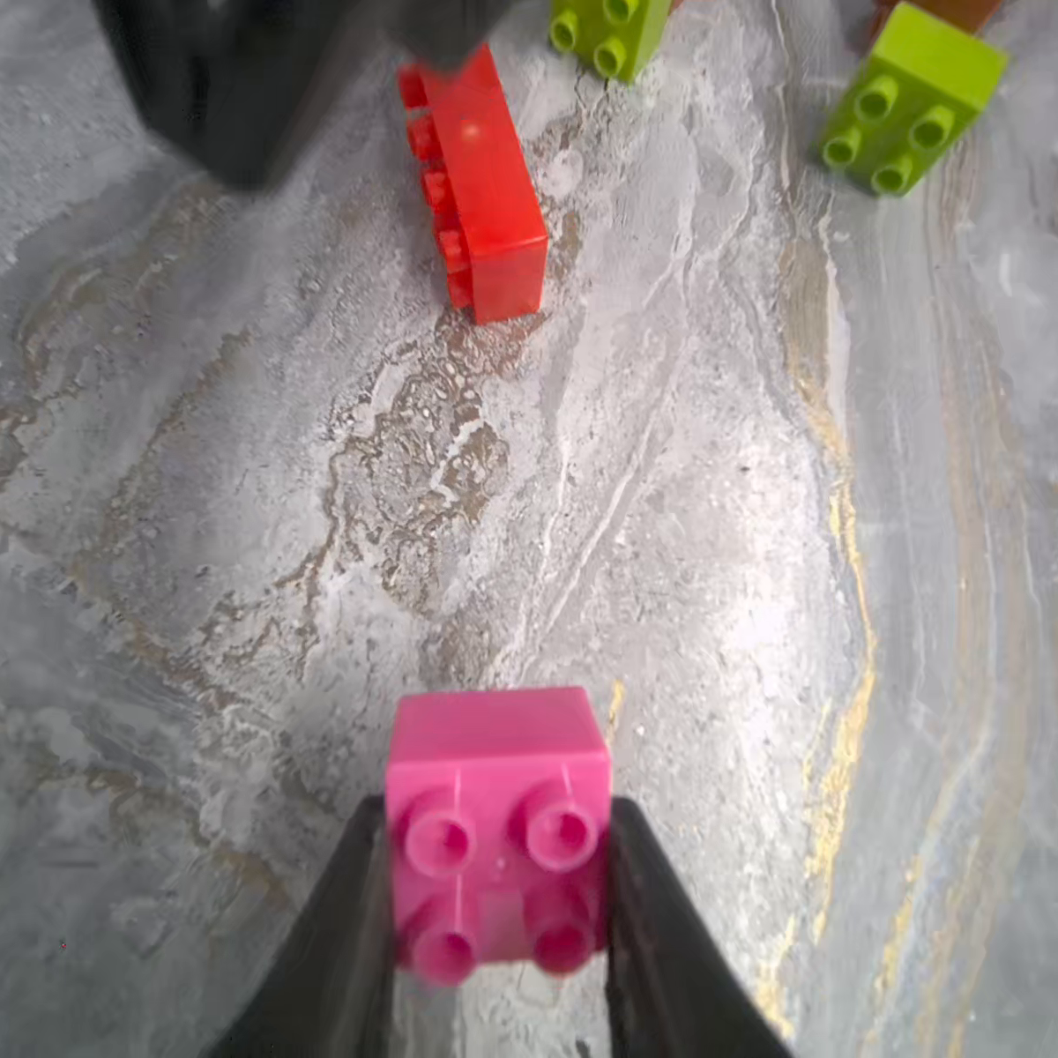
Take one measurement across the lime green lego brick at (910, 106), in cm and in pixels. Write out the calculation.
Physical span ≈ 3.1 cm
Endpoints: (857, 75), (959, 135)
Apparent span = √((959 − 857)² + (135 − 75)²) = 118 px
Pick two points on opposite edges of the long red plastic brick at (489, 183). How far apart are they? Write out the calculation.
Physical span ≈ 2.6 cm
Endpoints: (426, 200), (528, 173)
Apparent span = √((528 − 426)² + (200 − 173)²) = 106 px
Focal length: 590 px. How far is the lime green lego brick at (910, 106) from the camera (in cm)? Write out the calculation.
Depth = focal length × physical span ÷ apparent span = 590 × 3.1 ÷ 118 = 15.5 cm
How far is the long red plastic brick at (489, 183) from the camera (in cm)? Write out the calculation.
Depth = focal length × physical span ÷ apparent span = 590 × 2.6 ÷ 106 = 14.5 cm
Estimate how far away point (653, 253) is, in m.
0.175
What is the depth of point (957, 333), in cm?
17.3
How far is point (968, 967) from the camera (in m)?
0.138
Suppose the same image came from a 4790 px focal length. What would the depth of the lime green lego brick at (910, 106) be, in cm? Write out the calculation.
Depth = focal length × physical span ÷ apparent span = 4790 × 3.1 ÷ 118 = 125.8 cm
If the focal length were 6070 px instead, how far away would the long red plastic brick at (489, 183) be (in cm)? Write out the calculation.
Depth = focal length × physical span ÷ apparent span = 6070 × 2.6 ÷ 106 = 148.9 cm
